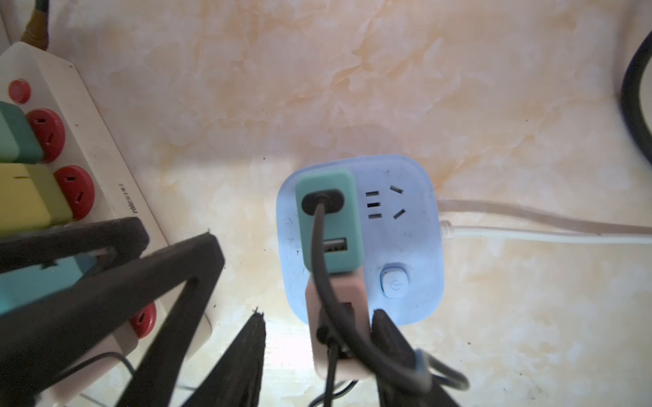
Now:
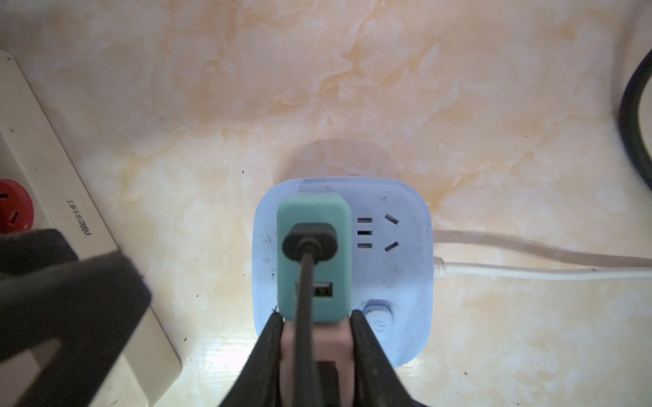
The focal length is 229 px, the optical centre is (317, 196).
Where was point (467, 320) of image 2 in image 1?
[470, 293]
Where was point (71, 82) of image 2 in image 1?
[119, 84]
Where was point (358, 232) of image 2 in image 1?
[367, 204]
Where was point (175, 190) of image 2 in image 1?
[205, 175]
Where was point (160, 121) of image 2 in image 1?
[193, 115]
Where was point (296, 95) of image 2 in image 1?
[311, 89]
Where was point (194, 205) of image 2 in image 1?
[222, 188]
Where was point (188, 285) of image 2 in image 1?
hidden
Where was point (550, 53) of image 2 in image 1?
[550, 41]
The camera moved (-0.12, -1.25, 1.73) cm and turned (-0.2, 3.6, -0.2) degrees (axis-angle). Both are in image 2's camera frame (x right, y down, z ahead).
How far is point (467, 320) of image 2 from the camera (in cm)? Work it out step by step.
Match in image 1: (470, 293)
Lens distortion: small, but non-square pixels can throw off triangulation
Depth ~ 15.0 cm
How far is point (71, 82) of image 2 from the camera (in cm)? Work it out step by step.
Match in image 1: (119, 84)
Lens distortion: small, but non-square pixels can throw off triangulation
Depth ~ 16.0 cm
